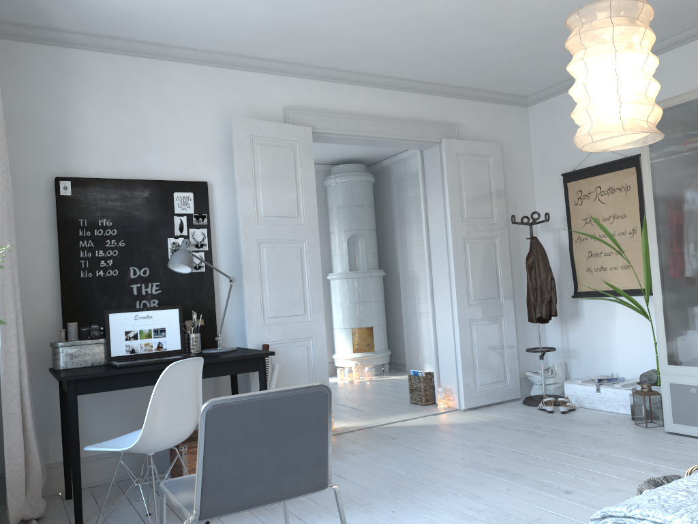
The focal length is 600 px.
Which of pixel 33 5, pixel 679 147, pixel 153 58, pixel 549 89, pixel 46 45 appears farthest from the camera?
pixel 679 147

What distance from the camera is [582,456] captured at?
3.61m

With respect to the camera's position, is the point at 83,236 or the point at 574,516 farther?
the point at 83,236

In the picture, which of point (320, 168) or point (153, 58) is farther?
point (320, 168)

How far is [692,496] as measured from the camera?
128cm

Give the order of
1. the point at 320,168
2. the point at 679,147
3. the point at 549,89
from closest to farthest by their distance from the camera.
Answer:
the point at 549,89, the point at 679,147, the point at 320,168

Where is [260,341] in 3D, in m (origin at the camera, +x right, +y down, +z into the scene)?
(-0.62, 0.47, 4.18)

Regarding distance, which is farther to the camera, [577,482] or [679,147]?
[679,147]

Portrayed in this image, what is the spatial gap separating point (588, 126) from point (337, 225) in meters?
5.51

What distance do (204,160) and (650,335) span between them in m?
3.73

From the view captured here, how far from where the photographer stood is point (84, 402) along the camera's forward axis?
3.75 metres

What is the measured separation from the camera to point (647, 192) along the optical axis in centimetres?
404

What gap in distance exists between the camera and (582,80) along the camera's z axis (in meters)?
2.38

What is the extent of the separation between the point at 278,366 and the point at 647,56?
2732 mm

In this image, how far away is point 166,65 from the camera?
414 centimetres

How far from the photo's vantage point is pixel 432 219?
5423mm

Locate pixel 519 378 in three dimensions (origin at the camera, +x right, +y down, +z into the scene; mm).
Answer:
(1540, 952, 5474)

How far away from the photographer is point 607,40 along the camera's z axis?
231 cm

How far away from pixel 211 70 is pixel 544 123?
10.3ft

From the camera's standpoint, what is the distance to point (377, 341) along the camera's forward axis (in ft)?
25.2

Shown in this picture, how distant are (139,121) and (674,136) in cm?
575

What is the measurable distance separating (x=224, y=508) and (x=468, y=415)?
3.50 meters

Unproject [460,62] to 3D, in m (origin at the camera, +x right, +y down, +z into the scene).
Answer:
(0.88, -1.66, 4.75)
